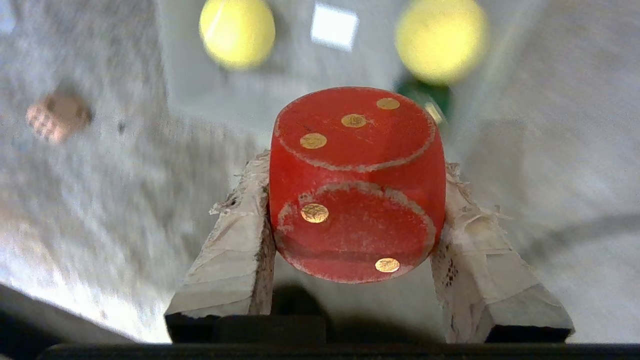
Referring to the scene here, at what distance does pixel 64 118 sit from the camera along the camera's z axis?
42.6cm

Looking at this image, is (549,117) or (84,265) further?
(84,265)

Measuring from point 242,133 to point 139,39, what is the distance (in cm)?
16.2

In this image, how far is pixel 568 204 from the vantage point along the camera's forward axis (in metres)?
0.331

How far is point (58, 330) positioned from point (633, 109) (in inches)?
55.55

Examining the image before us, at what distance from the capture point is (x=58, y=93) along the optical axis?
428 mm

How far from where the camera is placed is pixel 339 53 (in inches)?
12.62

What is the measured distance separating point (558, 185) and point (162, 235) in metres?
0.589

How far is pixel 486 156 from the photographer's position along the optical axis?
0.331 m

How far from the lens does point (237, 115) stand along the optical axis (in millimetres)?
394

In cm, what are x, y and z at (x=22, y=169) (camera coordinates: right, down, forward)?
(-55.8, -2.4, 59.7)

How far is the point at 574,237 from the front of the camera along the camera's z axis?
0.348 metres

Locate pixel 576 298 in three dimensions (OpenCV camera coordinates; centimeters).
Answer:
(31.5, 14.2, 38.9)

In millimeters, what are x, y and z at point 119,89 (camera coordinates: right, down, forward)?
(-270, -125, 428)

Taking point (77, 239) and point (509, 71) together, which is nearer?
point (509, 71)

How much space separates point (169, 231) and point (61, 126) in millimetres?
225

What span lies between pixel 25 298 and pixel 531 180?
1.289m

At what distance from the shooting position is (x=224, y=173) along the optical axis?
45.0 centimetres

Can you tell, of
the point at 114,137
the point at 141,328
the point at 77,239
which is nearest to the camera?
the point at 114,137

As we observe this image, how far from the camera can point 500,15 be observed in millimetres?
228

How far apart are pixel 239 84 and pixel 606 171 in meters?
0.388

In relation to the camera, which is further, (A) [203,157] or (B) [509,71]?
(A) [203,157]

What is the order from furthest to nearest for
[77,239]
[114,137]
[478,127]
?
[77,239]
[114,137]
[478,127]
